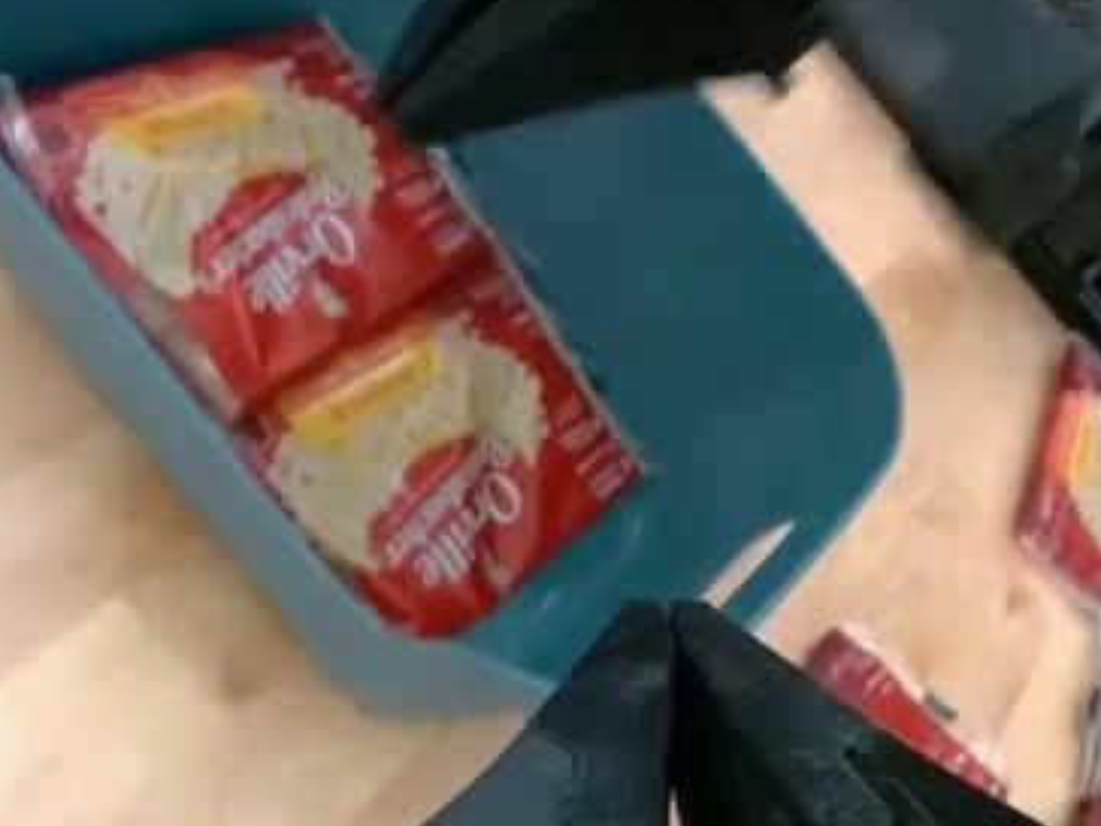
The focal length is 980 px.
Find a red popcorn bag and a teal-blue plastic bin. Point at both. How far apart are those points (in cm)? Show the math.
Red popcorn bag: at (440, 455), depth ≈ 32.4 cm
Teal-blue plastic bin: at (715, 322), depth ≈ 34.4 cm
Gap across the image ≈ 10.5 cm
Depth gap = 34.4 - 32.4 = 2.0 cm
Straight-line distance = √(gap across the image² + depth gap²) = √(10.5² + 2.0²) = 10.7 cm
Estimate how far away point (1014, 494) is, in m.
0.517
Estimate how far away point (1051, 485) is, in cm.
51.6
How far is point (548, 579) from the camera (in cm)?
34.1
